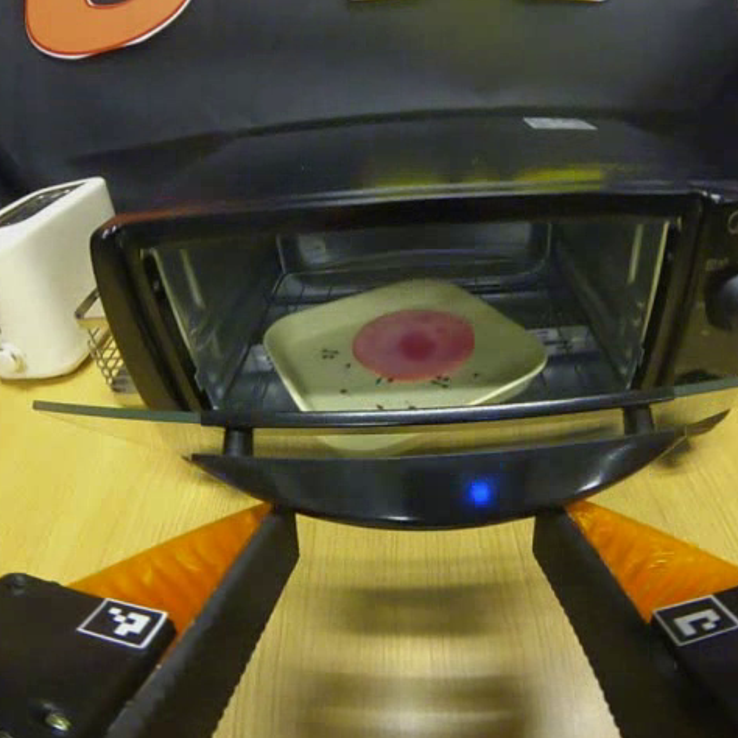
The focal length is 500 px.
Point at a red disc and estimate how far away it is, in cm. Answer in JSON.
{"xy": [414, 343], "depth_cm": 30.7}
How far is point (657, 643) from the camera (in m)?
0.061
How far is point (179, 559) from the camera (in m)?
0.097
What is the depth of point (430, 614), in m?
0.192
